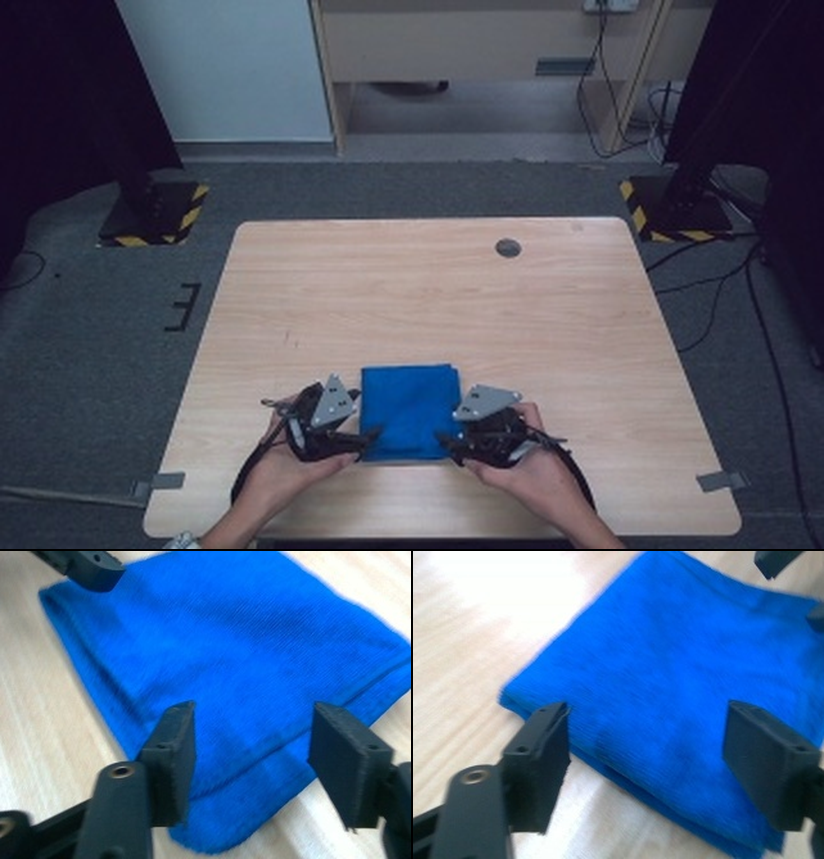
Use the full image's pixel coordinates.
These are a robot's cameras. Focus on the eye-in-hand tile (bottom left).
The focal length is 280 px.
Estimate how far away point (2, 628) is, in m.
0.165
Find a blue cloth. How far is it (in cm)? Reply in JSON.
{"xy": [240, 647], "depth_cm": 14.9}
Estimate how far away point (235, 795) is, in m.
0.117
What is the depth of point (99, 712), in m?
0.140
